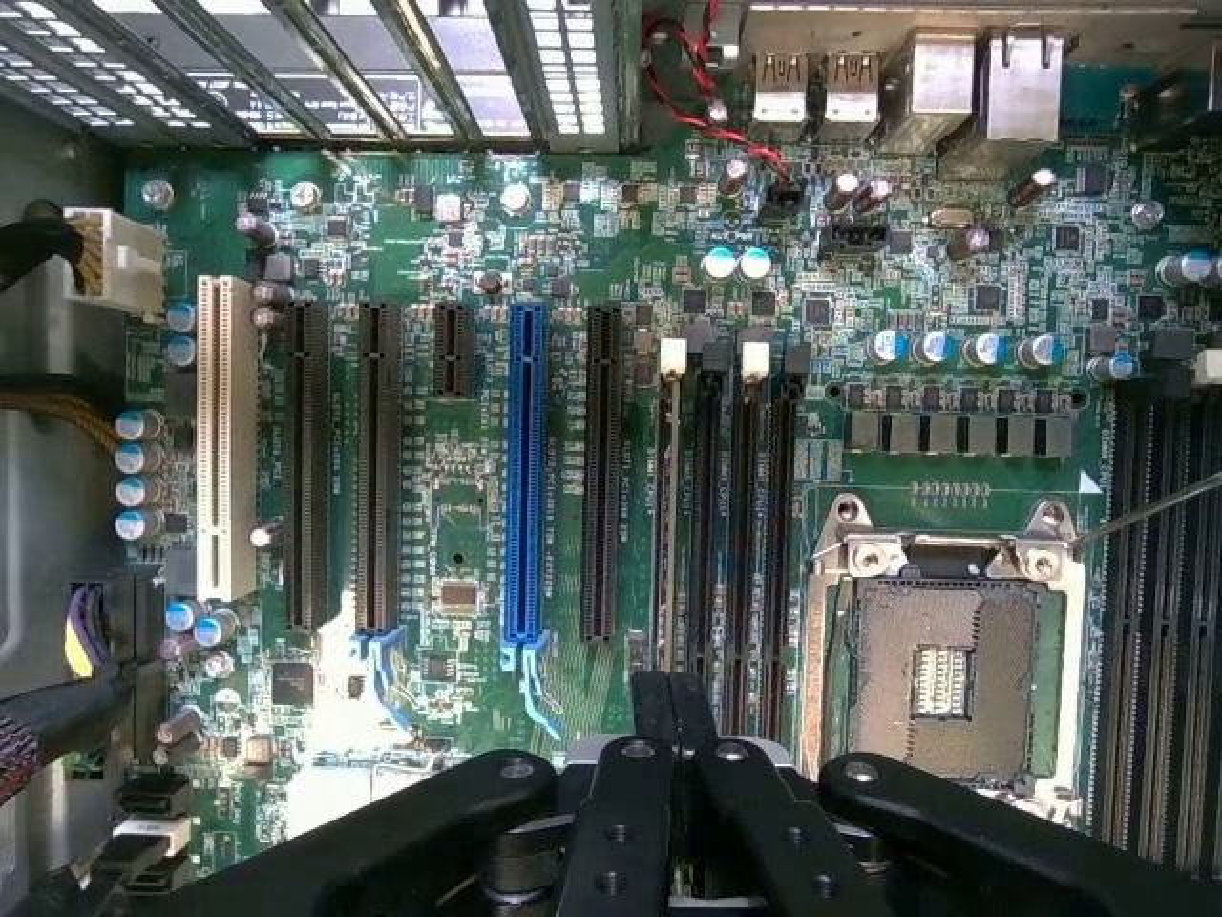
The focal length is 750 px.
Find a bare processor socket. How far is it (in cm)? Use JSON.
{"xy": [946, 671], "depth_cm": 20.6}
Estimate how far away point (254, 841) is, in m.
0.217
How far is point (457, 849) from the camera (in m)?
0.089
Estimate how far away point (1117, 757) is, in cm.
20.6
